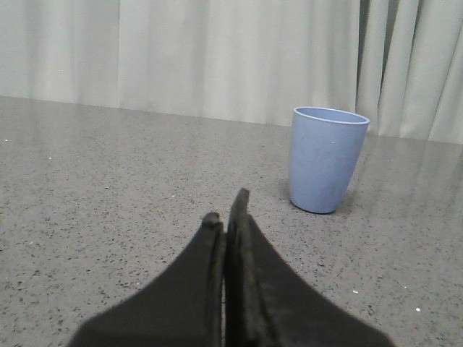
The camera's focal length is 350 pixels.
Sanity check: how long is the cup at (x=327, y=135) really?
12.1cm.
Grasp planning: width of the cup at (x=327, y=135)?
6.8cm.
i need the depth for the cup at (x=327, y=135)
34.9cm.
